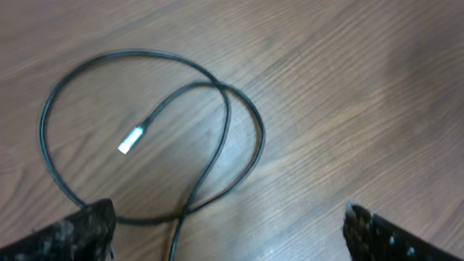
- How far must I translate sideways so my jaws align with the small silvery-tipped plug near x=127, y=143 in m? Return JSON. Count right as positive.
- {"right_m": -0.11}
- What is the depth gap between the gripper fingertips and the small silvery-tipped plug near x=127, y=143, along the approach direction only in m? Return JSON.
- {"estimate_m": 0.14}
